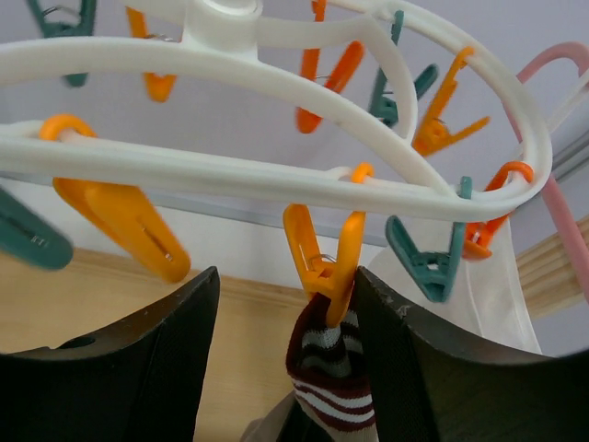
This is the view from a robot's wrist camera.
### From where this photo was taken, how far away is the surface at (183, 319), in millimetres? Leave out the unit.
97

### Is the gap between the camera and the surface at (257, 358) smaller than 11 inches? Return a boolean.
False

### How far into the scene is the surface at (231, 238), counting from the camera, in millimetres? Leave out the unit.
648

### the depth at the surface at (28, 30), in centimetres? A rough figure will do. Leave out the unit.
41

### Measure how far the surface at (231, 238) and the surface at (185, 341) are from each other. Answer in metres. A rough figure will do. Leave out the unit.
0.55

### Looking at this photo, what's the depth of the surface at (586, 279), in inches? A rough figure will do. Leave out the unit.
9

